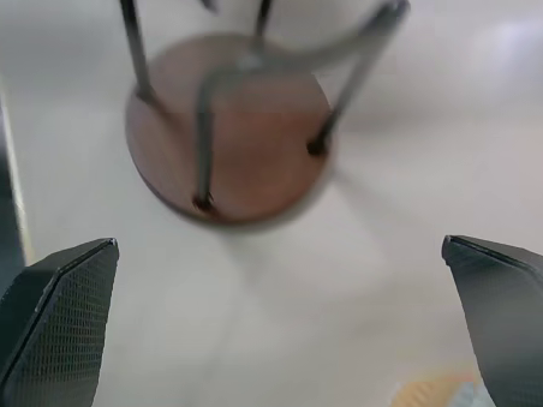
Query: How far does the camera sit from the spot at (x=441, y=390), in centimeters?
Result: 19.7 cm.
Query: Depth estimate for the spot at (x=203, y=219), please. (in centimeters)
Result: About 23.5 cm from the camera.
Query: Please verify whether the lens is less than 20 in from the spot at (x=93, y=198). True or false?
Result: True
